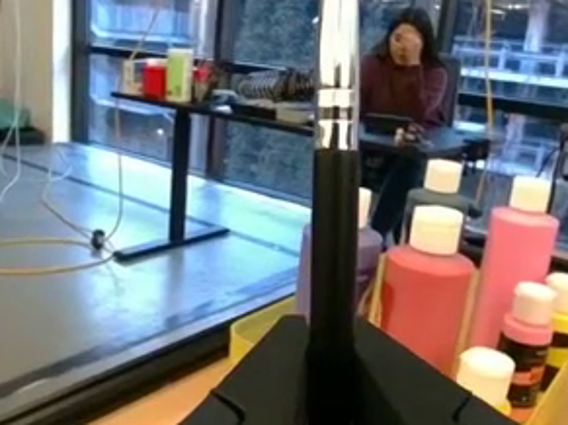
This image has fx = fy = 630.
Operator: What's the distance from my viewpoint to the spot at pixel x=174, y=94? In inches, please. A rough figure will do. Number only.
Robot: 104
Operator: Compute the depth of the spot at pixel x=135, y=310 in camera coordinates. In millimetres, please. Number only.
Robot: 2489
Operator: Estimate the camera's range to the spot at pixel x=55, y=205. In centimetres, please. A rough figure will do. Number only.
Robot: 363
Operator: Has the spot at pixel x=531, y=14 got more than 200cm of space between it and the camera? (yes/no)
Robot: yes
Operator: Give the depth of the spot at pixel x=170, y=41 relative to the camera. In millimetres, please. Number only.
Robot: 4594
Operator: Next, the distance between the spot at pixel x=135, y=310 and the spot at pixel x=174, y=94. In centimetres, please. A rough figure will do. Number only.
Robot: 91
